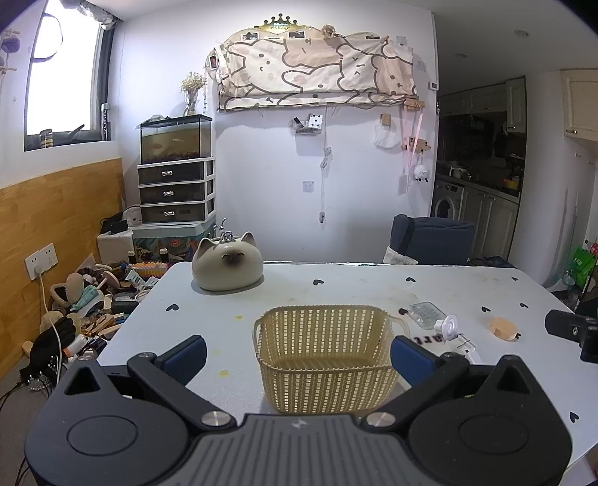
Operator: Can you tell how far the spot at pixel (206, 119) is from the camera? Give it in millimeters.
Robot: 1097 mm
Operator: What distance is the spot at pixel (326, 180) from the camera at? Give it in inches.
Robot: 52.6 in
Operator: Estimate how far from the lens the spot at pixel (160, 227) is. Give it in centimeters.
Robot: 110.9 cm
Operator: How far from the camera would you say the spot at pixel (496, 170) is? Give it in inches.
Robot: 83.2 in
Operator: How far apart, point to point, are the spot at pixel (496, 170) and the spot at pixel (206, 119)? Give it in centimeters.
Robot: 262.4 cm
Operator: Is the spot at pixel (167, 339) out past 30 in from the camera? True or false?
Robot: false
